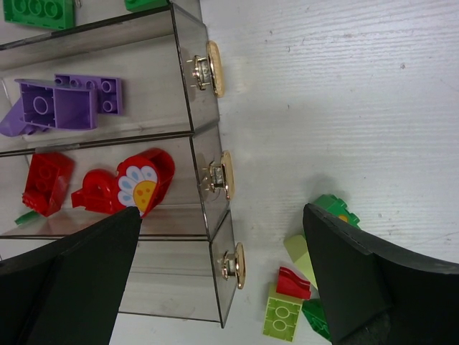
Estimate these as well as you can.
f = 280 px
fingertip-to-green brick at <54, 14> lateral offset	left: 147 mm
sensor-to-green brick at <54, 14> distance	244 mm
